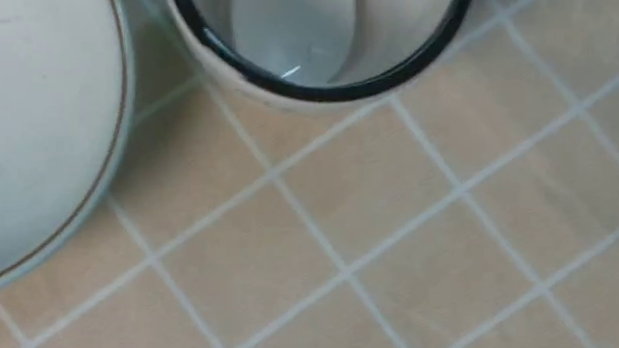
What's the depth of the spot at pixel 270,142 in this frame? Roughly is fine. 276 mm
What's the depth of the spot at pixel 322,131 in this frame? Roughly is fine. 279 mm
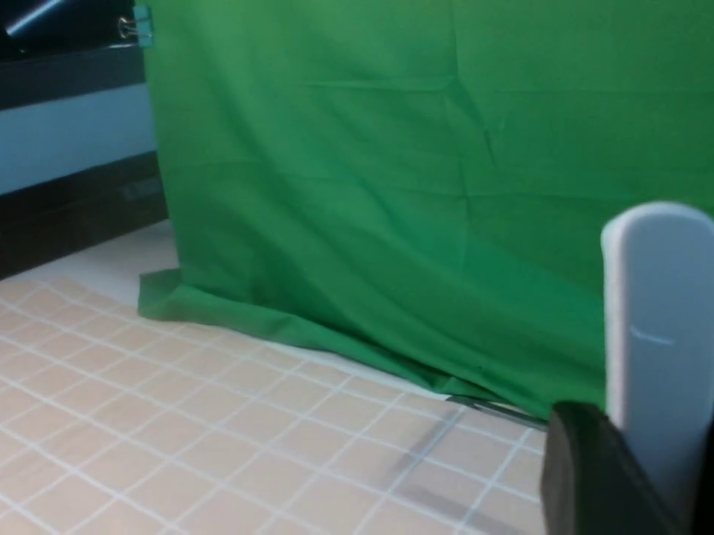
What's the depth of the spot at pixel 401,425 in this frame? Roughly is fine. 458 mm
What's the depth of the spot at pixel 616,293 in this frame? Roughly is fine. 111 mm
